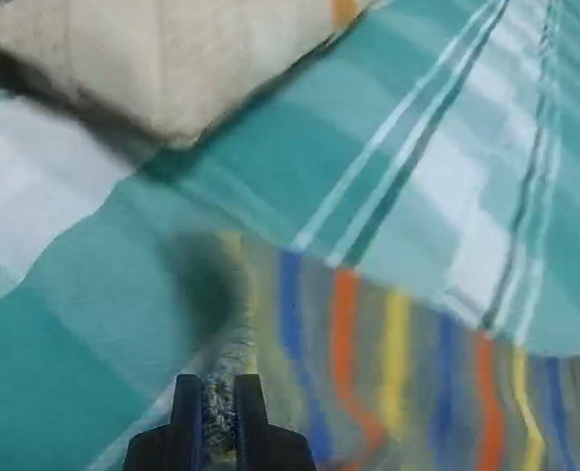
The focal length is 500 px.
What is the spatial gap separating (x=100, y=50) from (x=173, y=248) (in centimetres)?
8.8

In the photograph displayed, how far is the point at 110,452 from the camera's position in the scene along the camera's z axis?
0.14 meters

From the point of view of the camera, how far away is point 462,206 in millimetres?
273

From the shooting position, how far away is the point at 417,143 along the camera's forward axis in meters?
0.29

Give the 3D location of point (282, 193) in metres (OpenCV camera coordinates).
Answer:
(-0.003, -0.019, 0.226)

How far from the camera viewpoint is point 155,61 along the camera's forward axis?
0.621 feet

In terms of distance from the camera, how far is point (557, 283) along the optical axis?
0.28m

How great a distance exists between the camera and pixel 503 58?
0.46m

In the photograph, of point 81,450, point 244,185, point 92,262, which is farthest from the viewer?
point 244,185

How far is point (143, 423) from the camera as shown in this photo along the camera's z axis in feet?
0.50

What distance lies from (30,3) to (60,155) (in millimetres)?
76

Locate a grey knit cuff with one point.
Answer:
[220, 414]

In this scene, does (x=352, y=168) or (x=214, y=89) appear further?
(x=352, y=168)

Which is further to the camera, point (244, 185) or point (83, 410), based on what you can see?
point (244, 185)

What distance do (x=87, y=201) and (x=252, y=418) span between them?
13.2cm

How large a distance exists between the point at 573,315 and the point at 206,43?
0.840 ft

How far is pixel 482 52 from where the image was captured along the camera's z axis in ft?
1.44

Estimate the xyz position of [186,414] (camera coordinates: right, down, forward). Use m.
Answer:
(-0.020, 0.035, 0.092)
